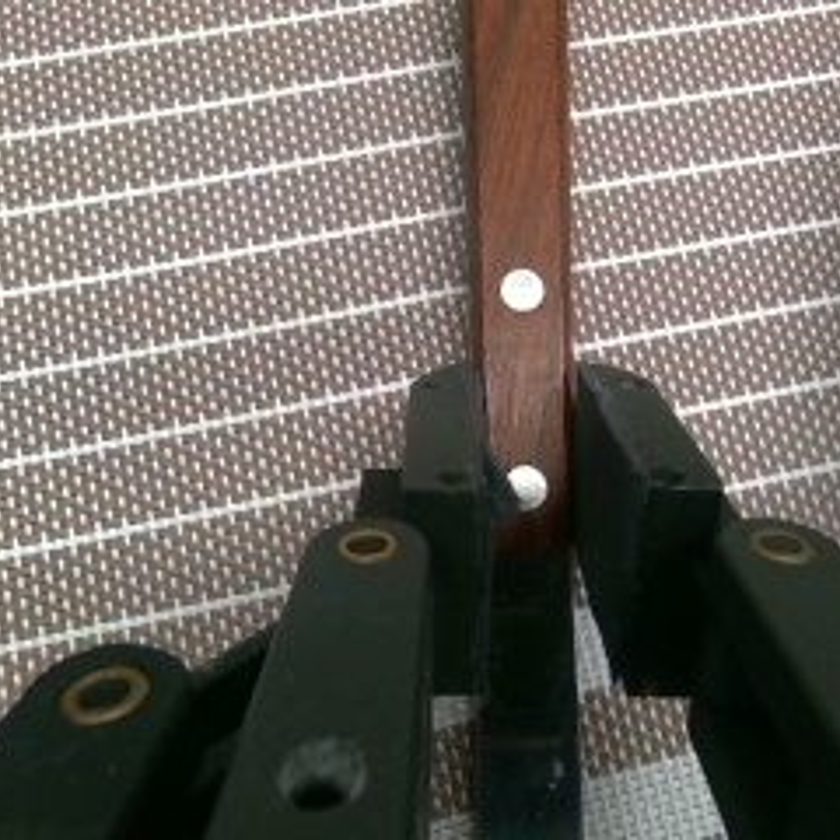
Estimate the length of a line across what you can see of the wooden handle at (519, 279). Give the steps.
Real size ≈ 1.2 cm
Edge pixels: (472, 280), (567, 279)
Apparent size = √((567 - 472)² + (280 - 279)²) = 95 px
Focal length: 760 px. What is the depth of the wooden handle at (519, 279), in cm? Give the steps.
Distance = focal length × real size / apparent size = 760 × 1.2 / 95 = 9.6 cm
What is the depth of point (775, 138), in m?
0.124
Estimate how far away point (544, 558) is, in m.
0.093
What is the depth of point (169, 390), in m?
0.112
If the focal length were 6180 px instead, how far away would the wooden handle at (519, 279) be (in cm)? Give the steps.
Distance = focal length × real size / apparent size = 6180 × 1.2 / 95 = 78.1 cm
